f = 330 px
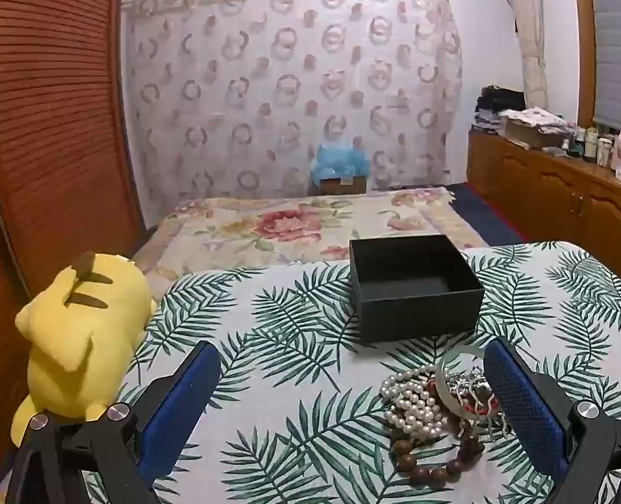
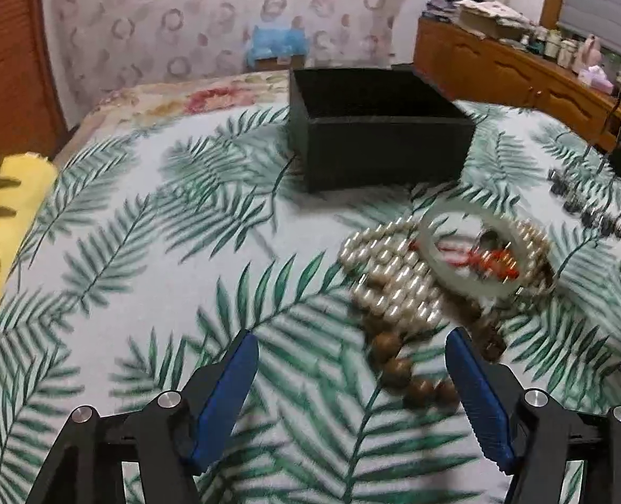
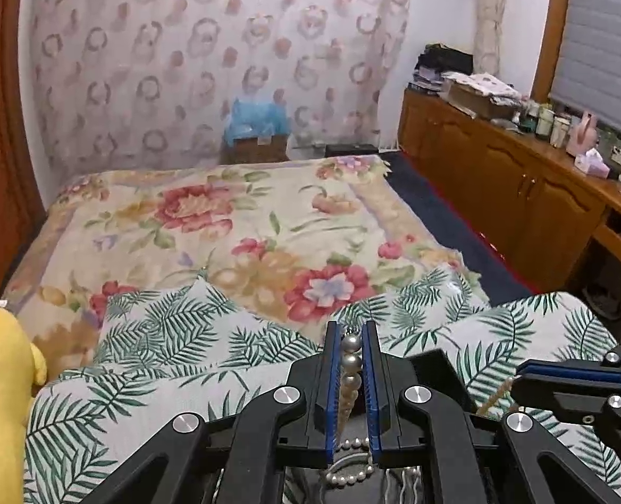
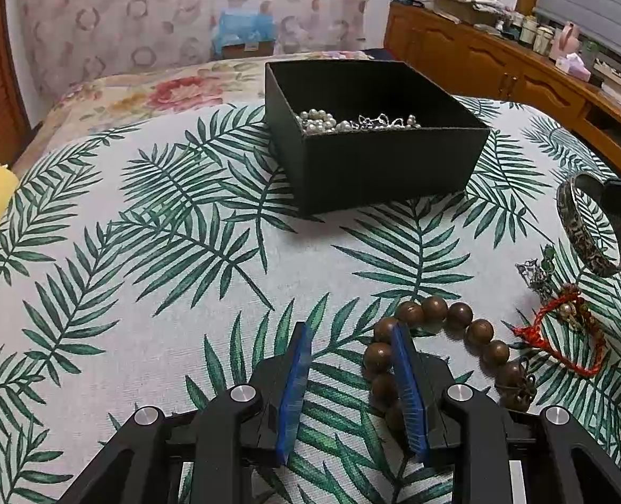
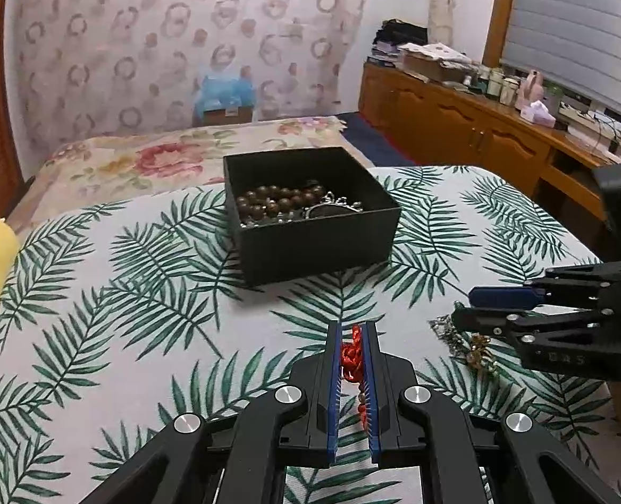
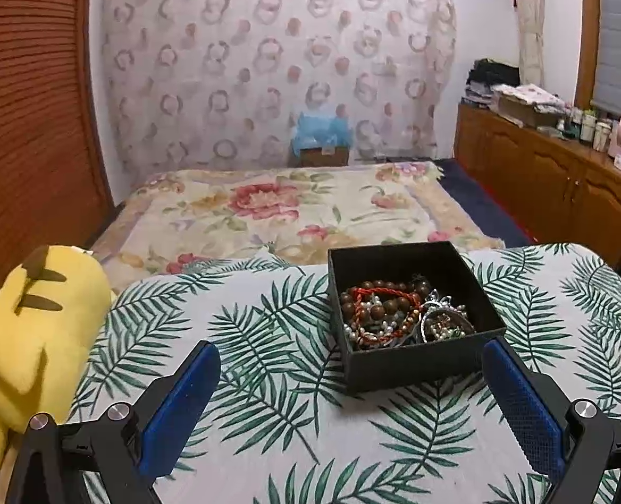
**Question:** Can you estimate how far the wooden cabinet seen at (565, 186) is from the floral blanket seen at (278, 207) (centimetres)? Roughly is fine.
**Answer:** 131 cm

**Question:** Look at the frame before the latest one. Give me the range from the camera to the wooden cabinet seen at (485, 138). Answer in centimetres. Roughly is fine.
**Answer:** 133 cm

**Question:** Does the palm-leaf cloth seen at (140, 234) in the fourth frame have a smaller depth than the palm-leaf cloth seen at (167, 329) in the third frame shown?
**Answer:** Yes

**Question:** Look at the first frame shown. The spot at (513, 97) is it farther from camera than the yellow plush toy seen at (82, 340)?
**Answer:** Yes

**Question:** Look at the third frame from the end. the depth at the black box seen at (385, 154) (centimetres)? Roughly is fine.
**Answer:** 18 cm

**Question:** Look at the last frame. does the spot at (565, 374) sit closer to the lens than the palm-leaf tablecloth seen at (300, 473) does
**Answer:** No

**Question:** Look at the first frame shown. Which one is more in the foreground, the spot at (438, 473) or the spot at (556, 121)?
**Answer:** The spot at (438, 473)

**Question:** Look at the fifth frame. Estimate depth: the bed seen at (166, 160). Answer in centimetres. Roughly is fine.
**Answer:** 108 cm

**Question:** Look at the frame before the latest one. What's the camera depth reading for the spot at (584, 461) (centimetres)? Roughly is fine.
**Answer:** 13 cm

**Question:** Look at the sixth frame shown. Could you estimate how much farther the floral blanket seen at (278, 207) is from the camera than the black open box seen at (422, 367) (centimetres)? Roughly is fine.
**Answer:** 91 cm

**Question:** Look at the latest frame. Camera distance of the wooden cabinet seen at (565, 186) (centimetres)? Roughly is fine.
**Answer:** 117 cm

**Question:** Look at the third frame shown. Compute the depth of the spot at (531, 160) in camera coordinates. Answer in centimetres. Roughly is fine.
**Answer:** 117 cm

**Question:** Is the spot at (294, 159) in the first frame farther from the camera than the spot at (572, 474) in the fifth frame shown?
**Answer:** Yes

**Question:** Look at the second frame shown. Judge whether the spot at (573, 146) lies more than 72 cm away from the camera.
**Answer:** No

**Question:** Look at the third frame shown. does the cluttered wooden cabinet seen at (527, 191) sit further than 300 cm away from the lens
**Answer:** No

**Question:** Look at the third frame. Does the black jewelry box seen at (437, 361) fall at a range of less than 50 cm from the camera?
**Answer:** Yes

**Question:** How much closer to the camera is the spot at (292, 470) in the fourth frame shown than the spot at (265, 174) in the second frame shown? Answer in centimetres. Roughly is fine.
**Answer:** 14 cm

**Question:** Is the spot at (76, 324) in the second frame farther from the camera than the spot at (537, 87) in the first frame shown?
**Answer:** No

